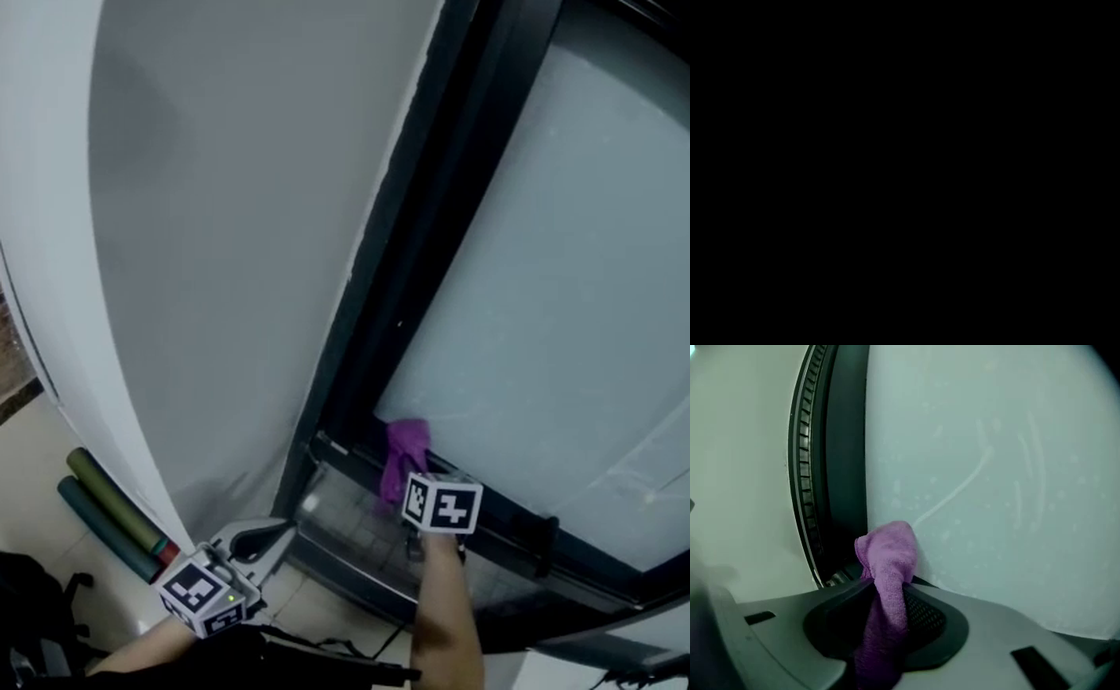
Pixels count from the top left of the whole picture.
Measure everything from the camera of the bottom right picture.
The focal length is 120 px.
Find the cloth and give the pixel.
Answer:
[891,551]

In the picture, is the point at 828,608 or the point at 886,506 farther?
the point at 886,506

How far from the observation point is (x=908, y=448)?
105 millimetres

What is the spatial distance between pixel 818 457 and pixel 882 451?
70 mm

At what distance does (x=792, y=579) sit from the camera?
0.162 m

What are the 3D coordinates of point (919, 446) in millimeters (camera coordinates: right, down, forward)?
(14, -64, 98)

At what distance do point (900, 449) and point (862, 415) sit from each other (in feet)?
0.286

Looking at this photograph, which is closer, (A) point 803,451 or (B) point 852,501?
(A) point 803,451

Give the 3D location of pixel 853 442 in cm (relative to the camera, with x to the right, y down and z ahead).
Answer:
(-6.3, -9.6, 12.8)

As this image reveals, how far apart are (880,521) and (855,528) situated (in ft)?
0.138

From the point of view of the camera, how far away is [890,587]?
0.091 m

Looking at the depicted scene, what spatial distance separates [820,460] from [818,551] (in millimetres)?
112

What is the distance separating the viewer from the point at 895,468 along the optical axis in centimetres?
11.9

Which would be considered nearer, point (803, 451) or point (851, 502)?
point (803, 451)

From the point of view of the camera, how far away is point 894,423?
10.6 cm

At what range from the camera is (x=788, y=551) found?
0.153 metres

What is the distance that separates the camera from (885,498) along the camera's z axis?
13.8 centimetres

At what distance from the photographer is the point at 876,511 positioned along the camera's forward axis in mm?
153
